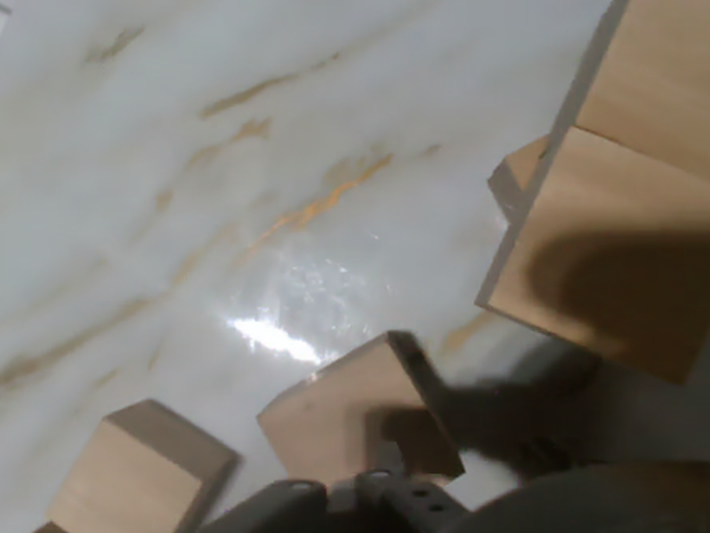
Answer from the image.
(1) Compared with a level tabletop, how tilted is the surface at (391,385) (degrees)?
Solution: 1 deg.
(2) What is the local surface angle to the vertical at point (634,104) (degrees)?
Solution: 88 deg.
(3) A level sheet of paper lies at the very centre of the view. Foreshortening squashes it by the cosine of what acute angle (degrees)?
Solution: 4 deg.
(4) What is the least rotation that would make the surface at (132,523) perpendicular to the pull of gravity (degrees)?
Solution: 1 deg.
